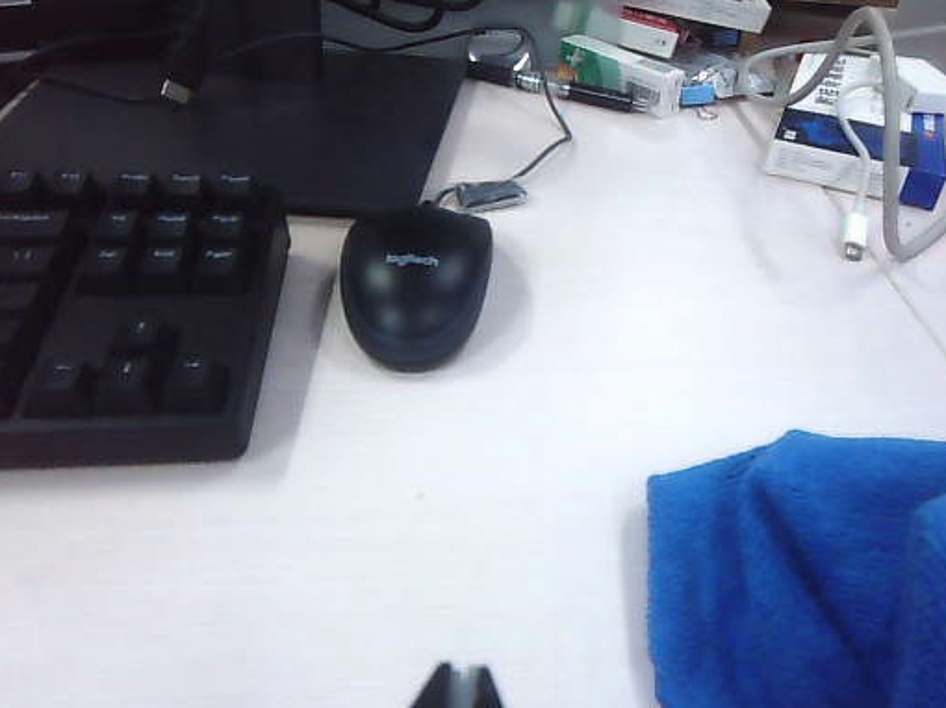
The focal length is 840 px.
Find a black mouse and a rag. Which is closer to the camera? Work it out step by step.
Black mouse: pixel (418, 282), depth ≈ 32.2 cm
Rag: pixel (883, 606), depth ≈ 22.2 cm
Depths: 22.2 < 32.2
Closer to the camera: rag
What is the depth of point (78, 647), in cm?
22.6
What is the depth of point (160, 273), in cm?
30.3
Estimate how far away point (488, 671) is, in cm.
22.7
